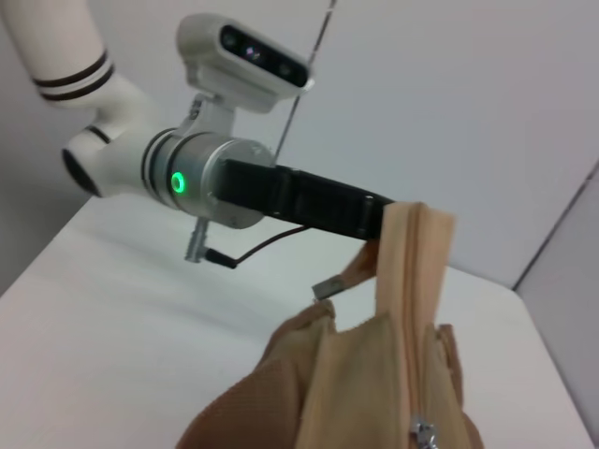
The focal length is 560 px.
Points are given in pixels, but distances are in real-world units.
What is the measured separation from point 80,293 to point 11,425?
0.485 ft

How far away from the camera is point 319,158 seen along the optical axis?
2.580 ft

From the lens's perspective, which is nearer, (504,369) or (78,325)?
(78,325)

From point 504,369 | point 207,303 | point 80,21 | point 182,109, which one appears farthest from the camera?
point 182,109

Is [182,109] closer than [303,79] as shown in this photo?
No

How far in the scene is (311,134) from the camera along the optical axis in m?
0.77

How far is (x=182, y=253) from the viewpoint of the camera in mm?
621

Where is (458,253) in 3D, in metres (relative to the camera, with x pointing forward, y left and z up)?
(0.848, -0.227, -0.042)

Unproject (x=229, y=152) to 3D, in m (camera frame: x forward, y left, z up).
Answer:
(0.343, 0.046, 0.045)

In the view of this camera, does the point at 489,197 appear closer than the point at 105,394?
No

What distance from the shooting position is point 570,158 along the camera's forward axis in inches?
30.13

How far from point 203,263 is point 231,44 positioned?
1.137ft

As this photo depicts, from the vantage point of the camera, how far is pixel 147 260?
0.59 m

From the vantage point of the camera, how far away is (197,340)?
51.7 centimetres

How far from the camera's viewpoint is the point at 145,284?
21.93 inches

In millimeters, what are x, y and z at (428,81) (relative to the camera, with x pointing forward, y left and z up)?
(727, -156, 184)

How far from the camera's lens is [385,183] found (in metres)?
0.80

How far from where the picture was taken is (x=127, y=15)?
2.293ft

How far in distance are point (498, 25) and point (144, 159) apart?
0.49m

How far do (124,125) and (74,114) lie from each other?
37.7 centimetres

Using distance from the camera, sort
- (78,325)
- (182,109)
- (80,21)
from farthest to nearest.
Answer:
(182,109)
(78,325)
(80,21)

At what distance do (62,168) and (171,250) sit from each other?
0.904 ft

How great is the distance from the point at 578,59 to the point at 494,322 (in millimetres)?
344
